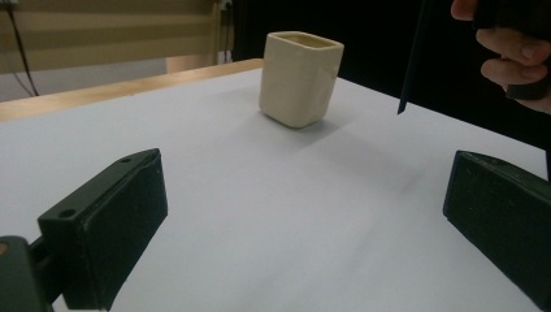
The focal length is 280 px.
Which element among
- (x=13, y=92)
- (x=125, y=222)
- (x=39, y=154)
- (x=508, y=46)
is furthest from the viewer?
(x=13, y=92)

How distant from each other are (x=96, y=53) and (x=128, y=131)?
1.385 m

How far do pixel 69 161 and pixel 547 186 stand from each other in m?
0.325

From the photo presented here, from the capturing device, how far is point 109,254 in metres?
0.064

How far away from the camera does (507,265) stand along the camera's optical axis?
0.243 feet

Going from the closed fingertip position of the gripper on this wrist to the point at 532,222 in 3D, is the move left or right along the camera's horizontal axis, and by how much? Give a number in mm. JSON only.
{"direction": "right", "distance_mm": 52}

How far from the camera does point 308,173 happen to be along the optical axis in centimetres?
30.6

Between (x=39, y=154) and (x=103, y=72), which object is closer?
(x=39, y=154)

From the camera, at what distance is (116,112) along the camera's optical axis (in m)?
0.349

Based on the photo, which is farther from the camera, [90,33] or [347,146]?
[90,33]

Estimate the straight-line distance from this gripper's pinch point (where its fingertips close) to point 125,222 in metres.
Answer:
0.064

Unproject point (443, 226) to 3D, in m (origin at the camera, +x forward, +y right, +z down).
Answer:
(0.266, 0.160, 0.067)

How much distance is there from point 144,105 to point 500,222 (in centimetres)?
39.0

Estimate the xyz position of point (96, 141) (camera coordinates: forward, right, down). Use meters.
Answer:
(0.296, -0.189, -0.016)

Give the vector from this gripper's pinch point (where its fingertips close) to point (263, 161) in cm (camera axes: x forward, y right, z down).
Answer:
(20.0, -2.4, 0.4)

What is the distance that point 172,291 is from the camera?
178mm

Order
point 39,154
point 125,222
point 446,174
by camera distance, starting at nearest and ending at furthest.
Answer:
1. point 125,222
2. point 39,154
3. point 446,174

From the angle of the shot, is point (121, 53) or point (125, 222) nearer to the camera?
point (125, 222)

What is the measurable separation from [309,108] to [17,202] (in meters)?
0.302

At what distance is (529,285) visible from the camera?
2.70 inches

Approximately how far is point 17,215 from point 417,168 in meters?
0.394

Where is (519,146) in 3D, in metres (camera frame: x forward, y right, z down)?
(0.447, 0.389, -0.016)

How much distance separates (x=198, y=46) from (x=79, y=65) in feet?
2.283

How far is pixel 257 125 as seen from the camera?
0.377 metres

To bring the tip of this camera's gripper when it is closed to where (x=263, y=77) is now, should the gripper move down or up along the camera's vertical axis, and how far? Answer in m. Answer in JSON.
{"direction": "up", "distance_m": 0.107}

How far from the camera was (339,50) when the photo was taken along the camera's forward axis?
35.8 cm

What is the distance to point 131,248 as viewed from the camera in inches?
2.91
